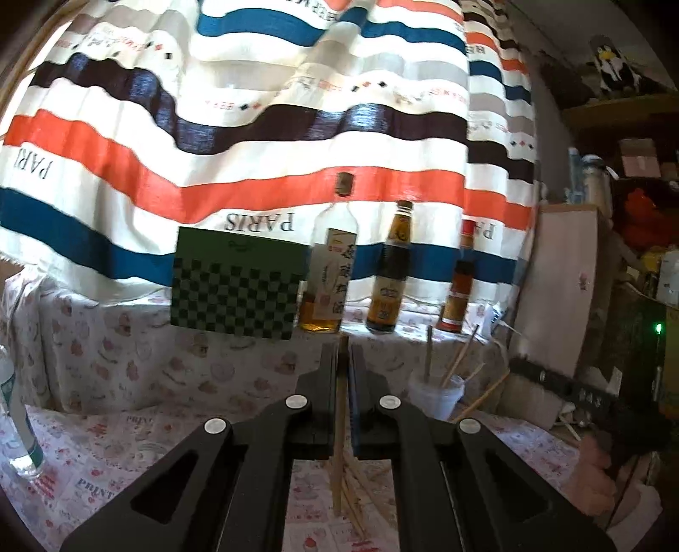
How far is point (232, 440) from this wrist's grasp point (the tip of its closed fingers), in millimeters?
77

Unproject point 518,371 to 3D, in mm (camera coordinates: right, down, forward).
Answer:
(166, 80, 188)

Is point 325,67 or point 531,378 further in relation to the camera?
point 325,67

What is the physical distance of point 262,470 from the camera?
4.8cm

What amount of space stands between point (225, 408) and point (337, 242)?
31.3 centimetres

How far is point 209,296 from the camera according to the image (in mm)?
306

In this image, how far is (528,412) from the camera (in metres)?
0.42

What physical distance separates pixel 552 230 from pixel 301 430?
65.0 cm

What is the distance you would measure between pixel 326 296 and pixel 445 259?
22.4 cm

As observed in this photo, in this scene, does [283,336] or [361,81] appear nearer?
[283,336]

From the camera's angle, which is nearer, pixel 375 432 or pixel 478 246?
pixel 375 432

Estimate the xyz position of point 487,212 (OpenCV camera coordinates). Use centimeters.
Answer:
(33.2, -15.8, 49.7)

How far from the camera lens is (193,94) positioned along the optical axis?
0.33 metres

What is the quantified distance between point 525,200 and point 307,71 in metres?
0.56

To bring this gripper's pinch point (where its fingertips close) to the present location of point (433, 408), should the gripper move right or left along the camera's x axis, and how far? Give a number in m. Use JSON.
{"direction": "right", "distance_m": 0.148}

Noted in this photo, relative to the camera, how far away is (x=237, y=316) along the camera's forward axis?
0.32 metres

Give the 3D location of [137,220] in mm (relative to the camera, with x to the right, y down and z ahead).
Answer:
(-302, -96, 299)

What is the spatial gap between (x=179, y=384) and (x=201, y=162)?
35.7cm

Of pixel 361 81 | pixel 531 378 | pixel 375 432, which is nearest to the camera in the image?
pixel 375 432

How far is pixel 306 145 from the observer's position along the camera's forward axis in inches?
16.00

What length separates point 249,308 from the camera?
0.33 metres

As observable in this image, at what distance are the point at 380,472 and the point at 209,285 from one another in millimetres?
332

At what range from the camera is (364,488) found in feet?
0.79

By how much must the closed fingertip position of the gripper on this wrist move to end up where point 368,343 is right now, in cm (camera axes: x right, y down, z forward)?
(5.0, 6.3, 28.6)

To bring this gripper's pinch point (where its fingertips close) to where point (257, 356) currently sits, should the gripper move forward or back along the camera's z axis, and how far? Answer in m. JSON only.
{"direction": "forward", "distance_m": 0.223}

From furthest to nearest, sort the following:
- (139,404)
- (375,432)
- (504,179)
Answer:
(504,179)
(139,404)
(375,432)

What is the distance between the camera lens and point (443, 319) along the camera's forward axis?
21.14 inches
